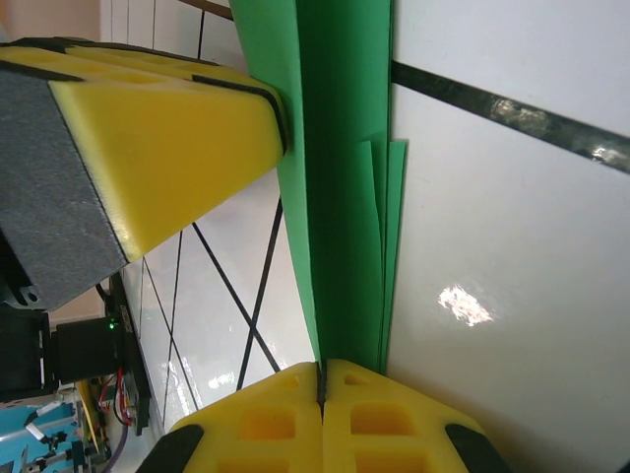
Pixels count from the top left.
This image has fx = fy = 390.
Which has the larger distance to the camera, the spot at (224, 385) or the spot at (357, 71)?
Answer: the spot at (224, 385)
At what distance from the camera does the spot at (424, 293) appear?
Answer: 7.8 centimeters
Tell me how far into the scene the spot at (430, 253) sits, measured from the camera.
Answer: 7.6 centimeters
Could you estimate how far the spot at (476, 377) is from the camera?
Answer: 6.9 centimeters
What depth would a depth sensor at the camera report for the spot at (148, 157)?
Answer: 7.4 centimeters
From where this photo was taken, how far away is the spot at (294, 436)?
Answer: 6.1 centimeters
Please determine how far apart the spot at (148, 157) and the spot at (294, 436) are.
Answer: 5.6 centimeters
Give me the direct distance from the spot at (224, 385) to the spot at (476, 377).
Answer: 14.0 centimeters
